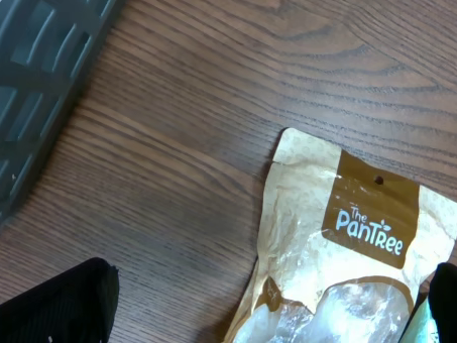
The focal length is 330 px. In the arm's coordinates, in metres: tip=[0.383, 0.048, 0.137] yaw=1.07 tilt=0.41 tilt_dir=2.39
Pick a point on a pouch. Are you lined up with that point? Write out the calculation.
Pouch: pixel (350, 231)
Going straight down, the gripper lands at: (246, 197)
Offset right in the picture ≈ 0.067 m
Offset up in the picture ≈ -0.018 m
Picture right, in the arm's axes = (cos(yaw), sin(yaw)) = (cos(1.07), sin(1.07)) = (0.480, 0.877)
Picture up, in the arm's axes = (-sin(yaw), cos(yaw)) = (-0.877, 0.480)
Move = offset right × picture right + offset up × picture up = 0.067 × (0.480, 0.877) + (-0.018) × (-0.877, 0.480) = (0.048, 0.050) m
Target = tip + move = (0.383, 0.048) + (0.048, 0.050) = (0.431, 0.098) m
Length of the move = √(0.048² + 0.050²) = 0.069 m
Lined up (within 0.02 m)? 0.069 ≥ 0.02, so no
